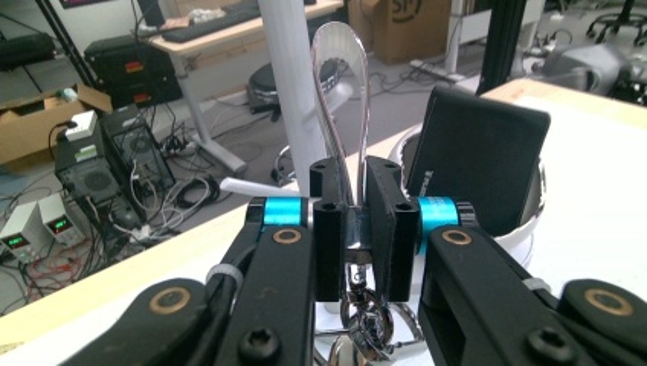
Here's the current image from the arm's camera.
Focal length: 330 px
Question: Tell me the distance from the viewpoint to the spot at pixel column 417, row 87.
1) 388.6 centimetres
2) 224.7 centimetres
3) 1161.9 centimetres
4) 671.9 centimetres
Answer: 2) 224.7 centimetres

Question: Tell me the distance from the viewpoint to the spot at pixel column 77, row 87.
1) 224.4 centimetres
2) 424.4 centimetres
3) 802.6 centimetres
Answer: 1) 224.4 centimetres

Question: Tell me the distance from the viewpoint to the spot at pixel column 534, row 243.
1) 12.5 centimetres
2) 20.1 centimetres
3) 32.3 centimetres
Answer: 3) 32.3 centimetres

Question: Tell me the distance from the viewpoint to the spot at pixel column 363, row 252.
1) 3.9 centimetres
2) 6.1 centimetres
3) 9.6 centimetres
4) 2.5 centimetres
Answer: 3) 9.6 centimetres

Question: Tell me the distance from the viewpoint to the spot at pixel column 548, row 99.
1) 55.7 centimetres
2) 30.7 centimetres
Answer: 1) 55.7 centimetres

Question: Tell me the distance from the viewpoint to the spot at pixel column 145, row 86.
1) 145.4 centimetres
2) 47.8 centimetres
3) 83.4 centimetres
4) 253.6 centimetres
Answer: 4) 253.6 centimetres

